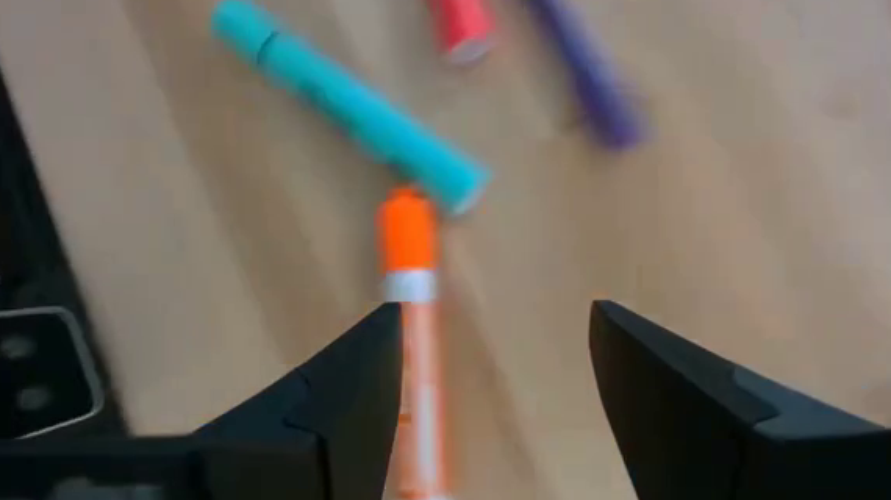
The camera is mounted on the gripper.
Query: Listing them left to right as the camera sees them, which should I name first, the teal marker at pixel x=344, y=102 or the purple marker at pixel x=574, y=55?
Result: the teal marker
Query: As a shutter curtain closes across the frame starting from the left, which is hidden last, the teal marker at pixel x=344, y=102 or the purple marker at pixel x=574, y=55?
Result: the purple marker
